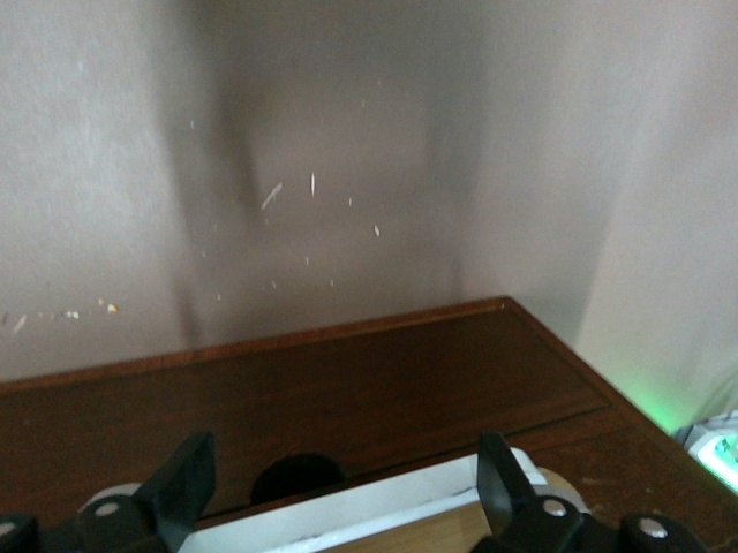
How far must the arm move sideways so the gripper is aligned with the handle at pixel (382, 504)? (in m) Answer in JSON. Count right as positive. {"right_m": 0.014}
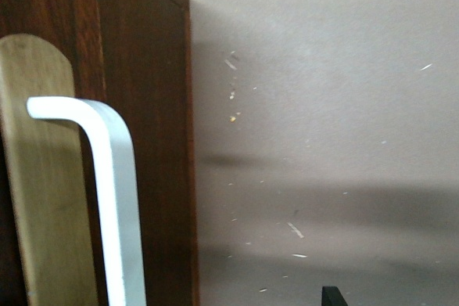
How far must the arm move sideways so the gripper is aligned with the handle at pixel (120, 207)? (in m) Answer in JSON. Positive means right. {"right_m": -0.041}
